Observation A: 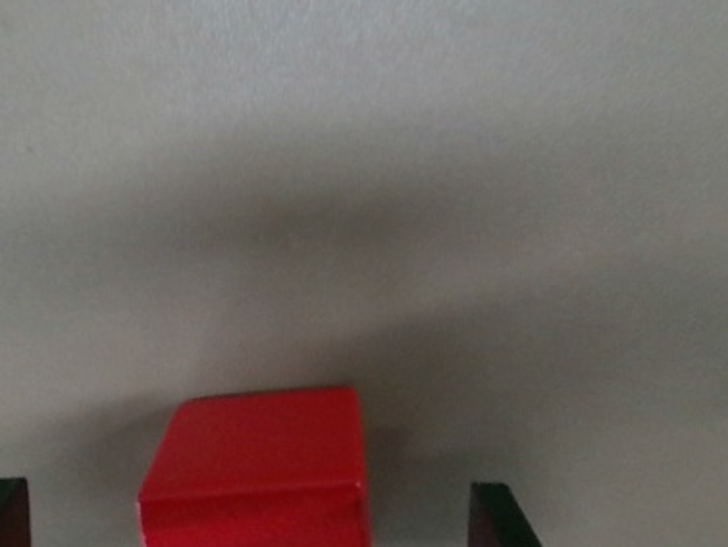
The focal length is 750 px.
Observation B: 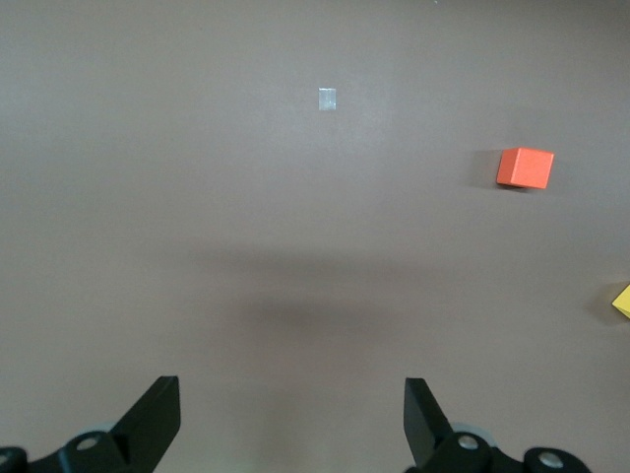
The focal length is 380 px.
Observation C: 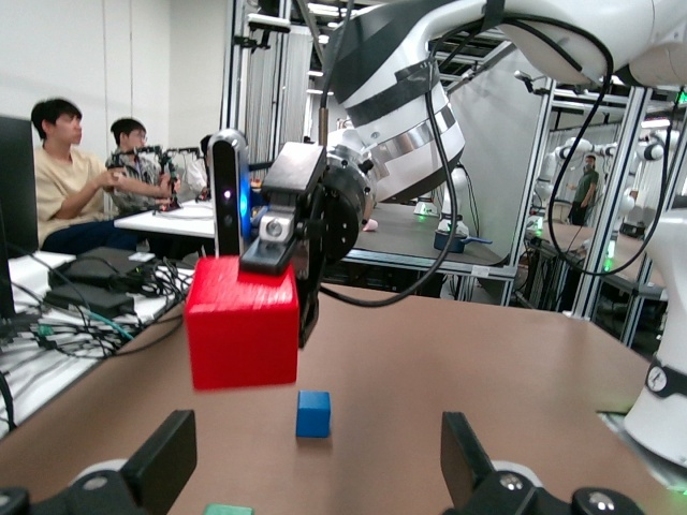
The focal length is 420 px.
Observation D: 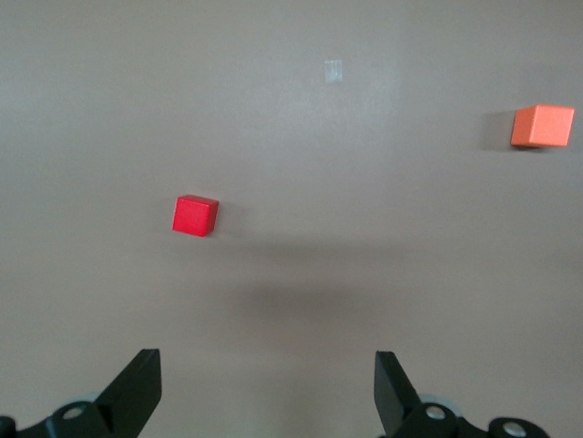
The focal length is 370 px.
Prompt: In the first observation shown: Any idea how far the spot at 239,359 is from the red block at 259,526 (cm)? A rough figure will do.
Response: 5 cm

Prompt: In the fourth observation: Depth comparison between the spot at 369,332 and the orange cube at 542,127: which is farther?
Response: the spot at 369,332

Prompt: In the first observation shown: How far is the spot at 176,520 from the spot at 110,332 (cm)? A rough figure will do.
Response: 6 cm

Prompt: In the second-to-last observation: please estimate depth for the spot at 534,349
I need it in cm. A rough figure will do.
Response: 104 cm

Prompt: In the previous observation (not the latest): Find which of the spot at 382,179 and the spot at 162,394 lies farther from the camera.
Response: the spot at 162,394

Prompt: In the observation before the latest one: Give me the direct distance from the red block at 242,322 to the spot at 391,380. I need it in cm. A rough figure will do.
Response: 62 cm

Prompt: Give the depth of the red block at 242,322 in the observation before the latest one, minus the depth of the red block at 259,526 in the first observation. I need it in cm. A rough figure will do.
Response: 10 cm

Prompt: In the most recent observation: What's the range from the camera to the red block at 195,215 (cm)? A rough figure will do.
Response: 51 cm

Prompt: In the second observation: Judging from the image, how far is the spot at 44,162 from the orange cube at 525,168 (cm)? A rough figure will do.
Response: 69 cm

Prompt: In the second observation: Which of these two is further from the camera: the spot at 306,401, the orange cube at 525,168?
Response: the spot at 306,401

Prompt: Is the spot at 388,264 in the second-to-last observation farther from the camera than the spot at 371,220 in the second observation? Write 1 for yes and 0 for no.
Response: 1

